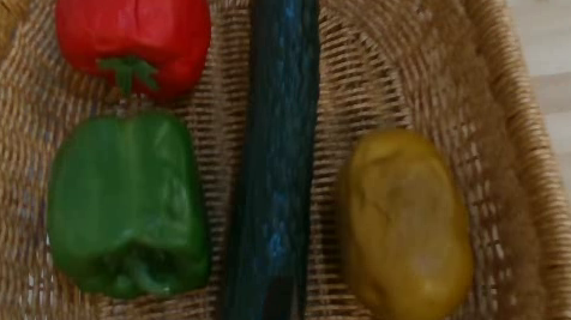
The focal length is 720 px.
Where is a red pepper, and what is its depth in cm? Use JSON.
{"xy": [133, 13], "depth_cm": 35.8}
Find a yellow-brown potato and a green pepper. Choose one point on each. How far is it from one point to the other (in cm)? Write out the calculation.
Yellow-brown potato: at (407, 231), depth ≈ 30.8 cm
Green pepper: at (126, 207), depth ≈ 31.4 cm
Difference across the image ≈ 12.1 cm
Depth difference = 31.4 - 30.8 = 0.6 cm
Straight-line distance = √(difference across the image² + depth difference²) = √(12.1² + 0.6²) = 12.1 cm
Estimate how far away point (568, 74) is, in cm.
40.7
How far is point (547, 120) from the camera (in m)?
0.397
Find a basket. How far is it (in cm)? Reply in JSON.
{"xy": [535, 183], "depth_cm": 30.8}
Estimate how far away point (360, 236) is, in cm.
31.3
